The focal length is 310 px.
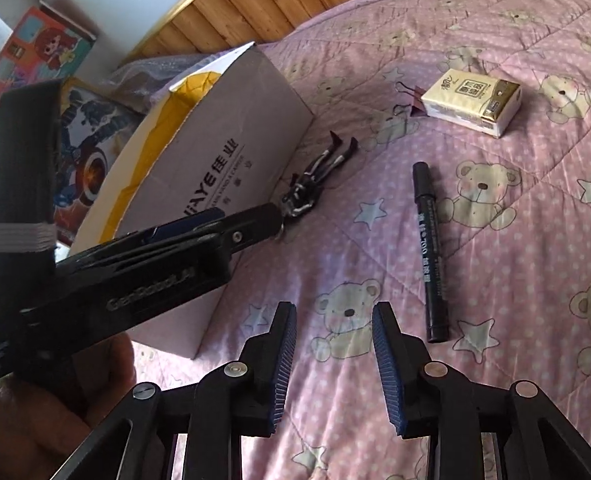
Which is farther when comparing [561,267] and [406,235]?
[406,235]

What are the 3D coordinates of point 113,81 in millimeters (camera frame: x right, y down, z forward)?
(-560, -461, 713)

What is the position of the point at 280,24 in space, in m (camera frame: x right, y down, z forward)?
(-0.049, -0.485, 0.575)

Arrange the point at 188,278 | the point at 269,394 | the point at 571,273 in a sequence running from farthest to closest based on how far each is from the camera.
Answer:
the point at 571,273
the point at 188,278
the point at 269,394

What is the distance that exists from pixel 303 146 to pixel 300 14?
1.428 feet

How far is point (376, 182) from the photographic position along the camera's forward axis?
249 millimetres

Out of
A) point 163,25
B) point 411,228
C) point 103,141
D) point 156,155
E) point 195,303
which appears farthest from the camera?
point 103,141

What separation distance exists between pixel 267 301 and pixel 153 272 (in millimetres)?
168

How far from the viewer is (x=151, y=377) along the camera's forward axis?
0.311m

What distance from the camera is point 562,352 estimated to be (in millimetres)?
112

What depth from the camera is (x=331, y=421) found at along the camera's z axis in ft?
0.580

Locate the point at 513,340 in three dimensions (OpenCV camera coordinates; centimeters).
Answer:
(12.1, 5.8, 13.5)

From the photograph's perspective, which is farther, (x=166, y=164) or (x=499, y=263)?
(x=166, y=164)

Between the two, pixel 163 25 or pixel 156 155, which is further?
pixel 163 25

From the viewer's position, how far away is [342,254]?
236 millimetres

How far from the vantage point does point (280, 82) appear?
0.301m

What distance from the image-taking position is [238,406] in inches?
2.77

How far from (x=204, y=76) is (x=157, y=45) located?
55.2 centimetres

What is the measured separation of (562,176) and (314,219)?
8.14 inches

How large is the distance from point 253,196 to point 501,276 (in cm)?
23.4

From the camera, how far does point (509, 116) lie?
0.186 m

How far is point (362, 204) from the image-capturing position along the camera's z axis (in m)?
0.247

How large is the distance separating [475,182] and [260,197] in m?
0.205
